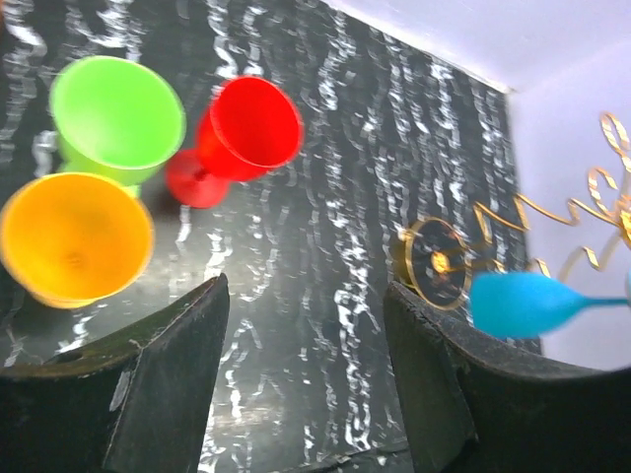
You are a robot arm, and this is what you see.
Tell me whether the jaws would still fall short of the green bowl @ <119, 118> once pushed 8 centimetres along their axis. yes
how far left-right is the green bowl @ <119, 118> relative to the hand Roughly 14.5 centimetres left for the green bowl @ <119, 118>.
